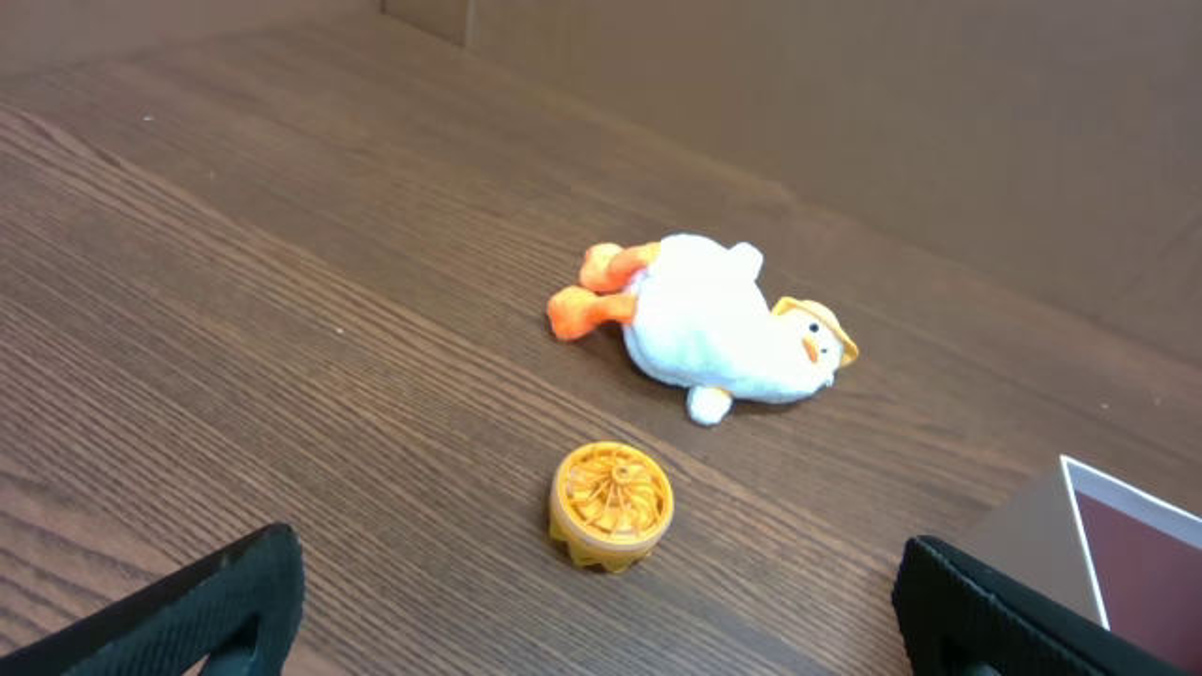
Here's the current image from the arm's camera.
Prompt: Give your best guess for how wide the yellow round toy is.
Response: Approximately 5.1 cm

Prompt: How far does the camera sit from the yellow round toy?
Response: Approximately 24.6 cm

